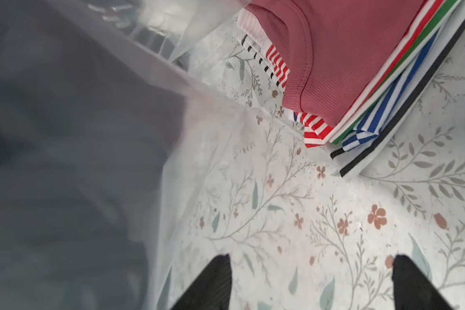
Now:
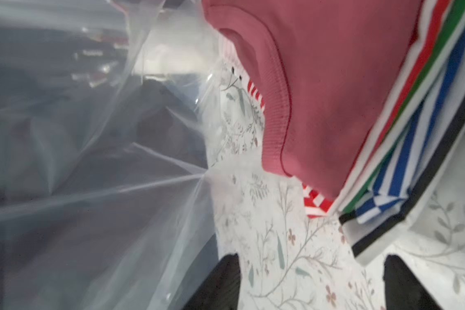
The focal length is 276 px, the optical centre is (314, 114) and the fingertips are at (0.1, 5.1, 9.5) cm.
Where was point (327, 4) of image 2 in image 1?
[352, 4]
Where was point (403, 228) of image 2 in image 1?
[370, 159]
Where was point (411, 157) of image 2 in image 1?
[386, 108]
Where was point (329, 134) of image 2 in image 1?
[340, 82]
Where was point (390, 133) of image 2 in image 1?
[379, 88]
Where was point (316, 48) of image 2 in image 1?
[339, 30]
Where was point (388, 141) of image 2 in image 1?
[377, 94]
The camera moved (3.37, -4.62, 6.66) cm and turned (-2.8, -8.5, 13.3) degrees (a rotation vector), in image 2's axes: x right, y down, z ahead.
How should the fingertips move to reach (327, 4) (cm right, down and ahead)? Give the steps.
In image 1: (352, 4)
Lens distortion: small, but non-square pixels can throw off triangulation
Estimated depth: about 13.6 cm
Right of the camera: about 0.6 cm
Down from the camera: about -5.0 cm
Offset = (right, down, depth) - fingertips = (0.6, -5.0, 13.6) - (0.1, 5.1, 9.5) = (0.5, -10.1, 4.1) cm
Between the fingers? no
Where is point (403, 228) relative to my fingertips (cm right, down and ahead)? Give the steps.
In image 1: (370, 159)
Lens distortion: small
Without the rotation = (370, 159) rotated by (2.8, 8.5, -13.3) degrees = (421, 128)
Shift in y = 128 - 228 = -100 px
Pixels from centre = 128 - 114 = 14 px
Depth = (focal length * move down - pixels from centre * move ahead) / shift = (276 * (-4.62) - 14 * 6.66) / (-100) = (-1275.12 - 93.24) / (-100) = -1368.36 / (-100) = 13.7 cm
Right of the camera: about 4.4 cm
Down from the camera: about 5.3 cm
Offset = (right, down, depth) - fingertips = (4.4, 5.3, 13.7) - (0.1, 5.1, 9.5) = (4.3, 0.2, 4.2) cm
Between the fingers? no
